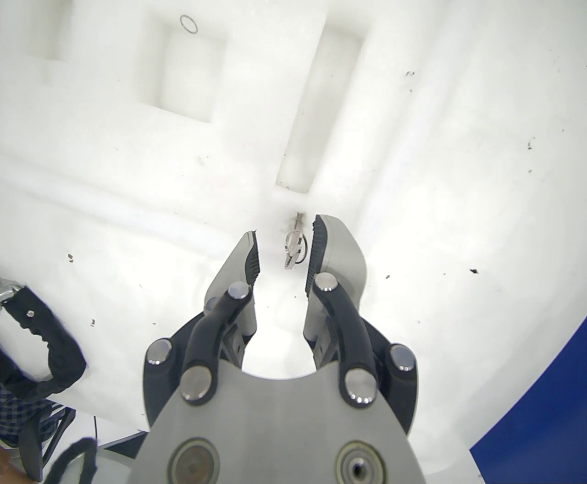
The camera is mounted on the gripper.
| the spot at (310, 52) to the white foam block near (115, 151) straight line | 13.5 cm. |
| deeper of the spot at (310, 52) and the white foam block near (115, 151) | The white foam block near (115, 151). |
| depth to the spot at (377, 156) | 13.1 cm. |
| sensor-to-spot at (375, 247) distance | 18.6 cm. |
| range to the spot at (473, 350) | 21.7 cm. |
